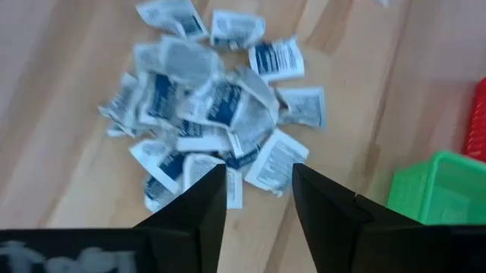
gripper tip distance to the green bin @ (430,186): 13.2 centimetres.
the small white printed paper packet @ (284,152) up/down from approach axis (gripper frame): Down 3.2 centimetres.
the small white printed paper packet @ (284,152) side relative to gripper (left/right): Right.
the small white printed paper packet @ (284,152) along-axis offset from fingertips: 9.8 centimetres.
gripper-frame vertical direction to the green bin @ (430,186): Down.
